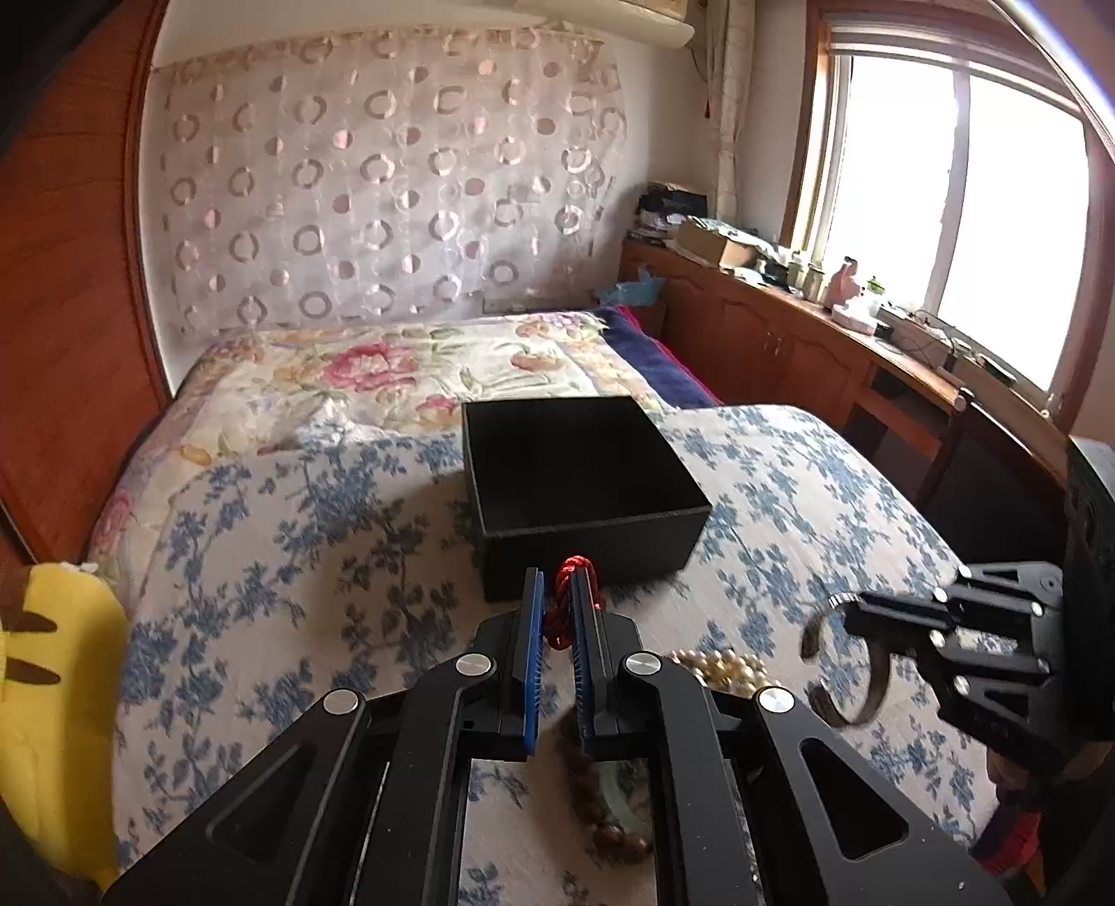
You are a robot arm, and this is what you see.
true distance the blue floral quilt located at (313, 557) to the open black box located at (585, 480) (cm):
19.7
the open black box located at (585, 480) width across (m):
0.144
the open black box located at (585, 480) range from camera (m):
0.315
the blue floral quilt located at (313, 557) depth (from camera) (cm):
23.4
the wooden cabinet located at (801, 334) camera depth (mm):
1247
